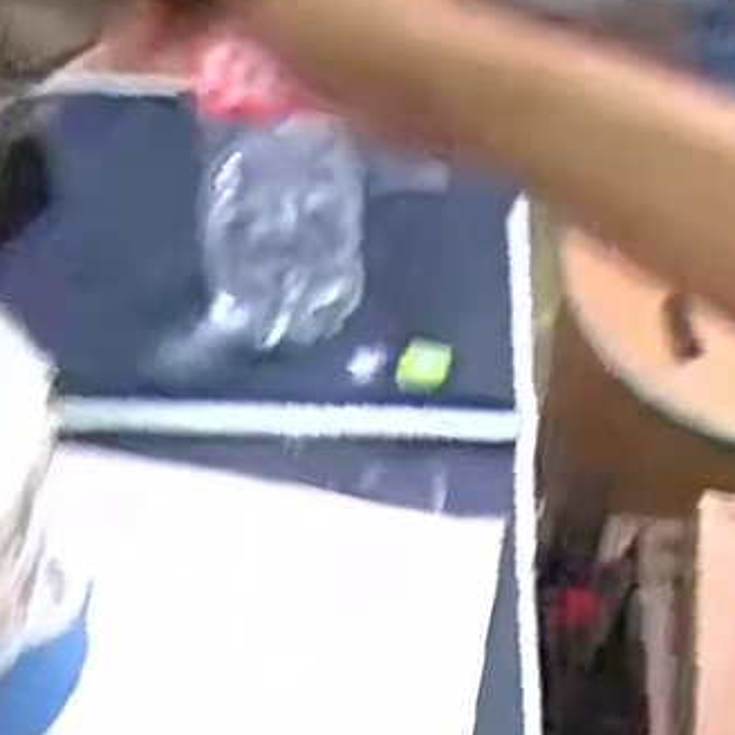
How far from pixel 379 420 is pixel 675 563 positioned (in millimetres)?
258

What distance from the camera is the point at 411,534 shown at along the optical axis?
805 mm

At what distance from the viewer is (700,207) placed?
1.521 ft

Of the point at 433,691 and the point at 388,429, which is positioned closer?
the point at 433,691

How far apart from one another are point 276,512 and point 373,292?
162 mm

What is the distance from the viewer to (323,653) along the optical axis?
778 millimetres

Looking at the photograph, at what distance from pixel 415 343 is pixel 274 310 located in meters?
0.087

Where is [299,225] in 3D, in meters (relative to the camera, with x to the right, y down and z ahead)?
(-0.042, -0.086, 0.918)

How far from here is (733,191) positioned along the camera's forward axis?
1.504 feet

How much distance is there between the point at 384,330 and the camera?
91.8 centimetres

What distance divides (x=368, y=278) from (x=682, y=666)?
33.6 centimetres

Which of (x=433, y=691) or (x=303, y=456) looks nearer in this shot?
(x=433, y=691)

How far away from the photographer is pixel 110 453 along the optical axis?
2.813 ft

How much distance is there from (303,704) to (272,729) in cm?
2.0

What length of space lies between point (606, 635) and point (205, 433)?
321 mm

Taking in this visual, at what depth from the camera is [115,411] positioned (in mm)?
878

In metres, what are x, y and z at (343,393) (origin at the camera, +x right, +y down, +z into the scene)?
(-0.014, 0.015, 0.894)

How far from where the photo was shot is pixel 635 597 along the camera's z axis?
1017 mm

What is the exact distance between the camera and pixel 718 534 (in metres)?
1.002

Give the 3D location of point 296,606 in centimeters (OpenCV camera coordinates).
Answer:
(-3.7, 12.4, 79.5)
